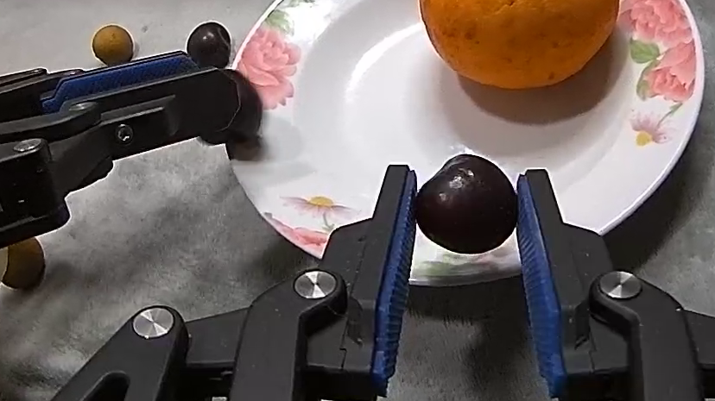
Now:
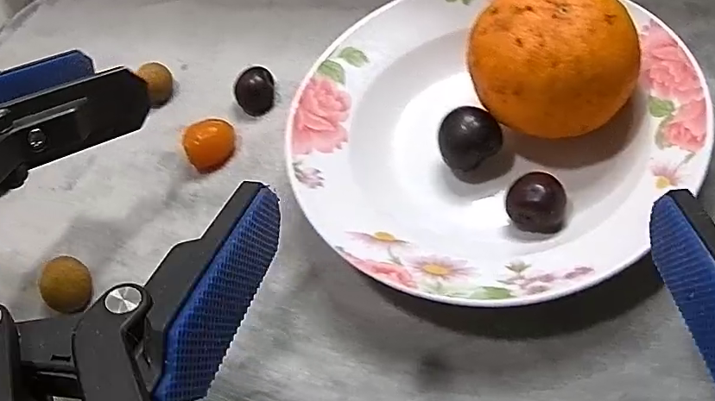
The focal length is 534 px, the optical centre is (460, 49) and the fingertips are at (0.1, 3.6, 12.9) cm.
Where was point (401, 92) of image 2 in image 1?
[356, 43]
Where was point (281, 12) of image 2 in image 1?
out of view
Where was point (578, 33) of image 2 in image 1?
out of view
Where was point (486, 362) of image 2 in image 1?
[436, 347]
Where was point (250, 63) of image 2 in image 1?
[205, 19]
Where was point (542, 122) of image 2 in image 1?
[501, 68]
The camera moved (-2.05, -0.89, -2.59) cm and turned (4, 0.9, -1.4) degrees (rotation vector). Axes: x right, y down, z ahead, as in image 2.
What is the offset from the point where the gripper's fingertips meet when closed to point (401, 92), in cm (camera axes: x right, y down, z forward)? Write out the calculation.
In image 1: (356, 43)
Lens distortion: small
With the camera's turn undone = (356, 43) rotated by (-4, -0.9, 1.4) degrees = (347, 78)
Disparity in x = 347 - 401 = -54 px
Pixels from centre = 347 - 460 = -113 px
Depth = (focal length * move right - pixels from centre * move ahead) / disparity = (534 * (-2.05) - (-113) * (-2.59)) / (-54) = (-1094.7 - 292.67) / (-54) = -1387.37 / (-54) = 25.7 cm
Right of the camera = (x - centre x) * depth / focal length = (401 - 460) * 25.7 / 534 = -2.8 cm
Down from the camera = (y - centre y) * depth / focal length = (92 - 49) * 25.7 / 534 = 2.1 cm
From the fingertips = (right, down, depth) - fingertips = (-2.8, 2.1, 25.7) - (0.1, 3.6, 12.9) = (-2.9, -1.5, 12.8) cm
Between the fingers? no
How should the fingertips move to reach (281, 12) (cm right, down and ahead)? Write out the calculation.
In image 1: out of view, so can't triangulate
Depth by eye ~ 34.2 cm
Right of the camera ~ -11.9 cm
Down from the camera ~ -2.5 cm
From the fingertips = (right, down, depth) - fingertips = (-11.9, -2.5, 34.2) - (0.1, 3.6, 12.9) = (-12.0, -6.1, 21.3) cm
Between the fingers? no
